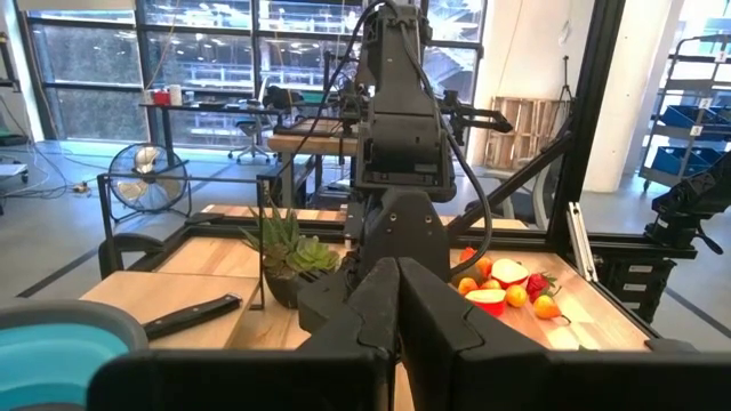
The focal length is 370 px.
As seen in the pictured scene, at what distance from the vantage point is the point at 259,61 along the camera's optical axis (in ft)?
13.231

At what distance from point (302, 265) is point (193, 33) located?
14.364ft

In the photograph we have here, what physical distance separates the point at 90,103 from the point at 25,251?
2.483 m

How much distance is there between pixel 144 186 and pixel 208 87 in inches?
67.70

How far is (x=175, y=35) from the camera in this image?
3.975 m

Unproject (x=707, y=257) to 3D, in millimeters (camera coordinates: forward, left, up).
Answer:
(2746, -2549, -362)

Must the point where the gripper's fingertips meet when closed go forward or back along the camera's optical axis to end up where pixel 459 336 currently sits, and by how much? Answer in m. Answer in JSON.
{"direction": "back", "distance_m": 0.048}

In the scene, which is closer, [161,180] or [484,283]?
[484,283]

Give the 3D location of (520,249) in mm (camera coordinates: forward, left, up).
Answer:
(730, -302, -80)

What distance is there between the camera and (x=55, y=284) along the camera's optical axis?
6.439 feet

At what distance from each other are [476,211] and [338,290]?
18.53 inches

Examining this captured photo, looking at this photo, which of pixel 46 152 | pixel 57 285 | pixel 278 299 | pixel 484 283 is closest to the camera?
pixel 278 299

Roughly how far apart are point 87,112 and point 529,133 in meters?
5.113

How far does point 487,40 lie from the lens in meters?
4.135

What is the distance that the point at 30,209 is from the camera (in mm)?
2926

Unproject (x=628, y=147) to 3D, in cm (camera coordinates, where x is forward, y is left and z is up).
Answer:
(370.4, -263.9, 62.0)

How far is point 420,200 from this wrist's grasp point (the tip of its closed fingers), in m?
0.143

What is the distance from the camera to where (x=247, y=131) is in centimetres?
383.8

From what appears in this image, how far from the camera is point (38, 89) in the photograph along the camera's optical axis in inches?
152.49

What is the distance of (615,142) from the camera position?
367.8 centimetres

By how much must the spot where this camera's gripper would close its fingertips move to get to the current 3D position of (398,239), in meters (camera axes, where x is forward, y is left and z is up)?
(0.139, -0.010, -0.001)

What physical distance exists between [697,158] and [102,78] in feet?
20.165

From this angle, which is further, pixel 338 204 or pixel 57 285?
pixel 338 204

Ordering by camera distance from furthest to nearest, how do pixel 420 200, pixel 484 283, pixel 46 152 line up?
1. pixel 46 152
2. pixel 484 283
3. pixel 420 200

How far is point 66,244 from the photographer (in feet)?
7.869

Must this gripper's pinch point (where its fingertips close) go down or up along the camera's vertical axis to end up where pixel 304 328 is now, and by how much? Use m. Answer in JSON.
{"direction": "down", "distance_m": 0.080}

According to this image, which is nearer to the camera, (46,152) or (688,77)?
(688,77)
